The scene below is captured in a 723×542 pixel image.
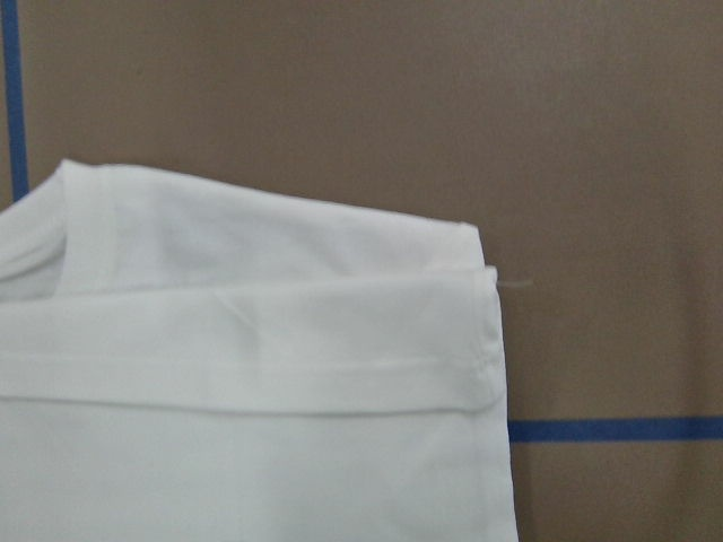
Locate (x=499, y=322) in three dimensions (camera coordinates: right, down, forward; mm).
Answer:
(59, 23, 225)

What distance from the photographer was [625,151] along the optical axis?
0.717 feet

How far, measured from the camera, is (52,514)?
10.44 inches

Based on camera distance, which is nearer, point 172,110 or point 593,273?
point 593,273

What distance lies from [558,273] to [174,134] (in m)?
0.192

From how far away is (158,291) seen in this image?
255 millimetres

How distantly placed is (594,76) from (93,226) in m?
0.243

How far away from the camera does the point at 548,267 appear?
0.224 meters

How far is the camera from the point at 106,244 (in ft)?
0.851

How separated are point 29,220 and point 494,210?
0.231 m

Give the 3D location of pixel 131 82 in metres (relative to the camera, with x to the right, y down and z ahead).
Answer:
(-0.116, -0.093, 0.261)

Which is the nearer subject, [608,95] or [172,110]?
[608,95]

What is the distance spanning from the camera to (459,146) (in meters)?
0.231

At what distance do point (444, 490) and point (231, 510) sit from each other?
10.1 centimetres

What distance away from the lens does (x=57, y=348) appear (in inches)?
10.41

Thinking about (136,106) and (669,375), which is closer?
(669,375)

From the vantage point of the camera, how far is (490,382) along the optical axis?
0.741 ft

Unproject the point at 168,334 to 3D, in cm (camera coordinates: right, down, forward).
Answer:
(-9.4, 3.2, 25.3)

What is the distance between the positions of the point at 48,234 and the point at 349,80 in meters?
0.170

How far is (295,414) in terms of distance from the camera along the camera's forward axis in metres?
0.241
